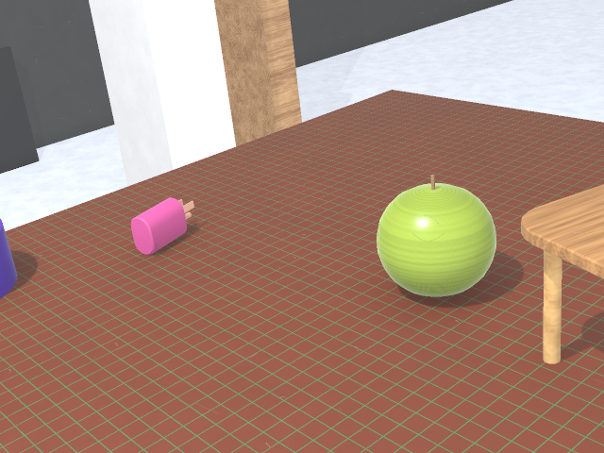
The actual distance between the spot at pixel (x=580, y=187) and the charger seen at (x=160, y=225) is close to 370 mm.
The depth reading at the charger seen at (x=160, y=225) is 695 mm.
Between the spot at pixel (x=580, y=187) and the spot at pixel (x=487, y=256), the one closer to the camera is the spot at pixel (x=487, y=256).
